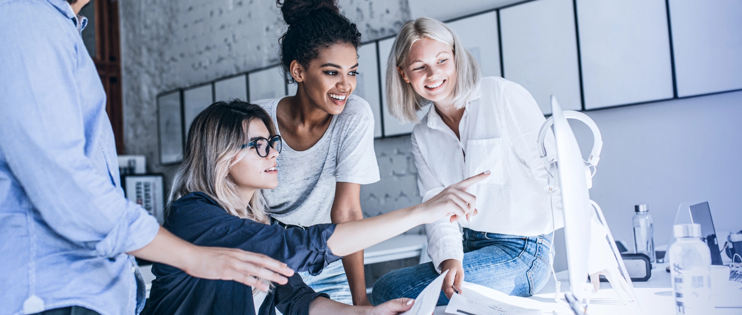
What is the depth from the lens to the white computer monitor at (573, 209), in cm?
89.1
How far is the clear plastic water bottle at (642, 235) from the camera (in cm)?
181.3
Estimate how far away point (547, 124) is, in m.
1.10
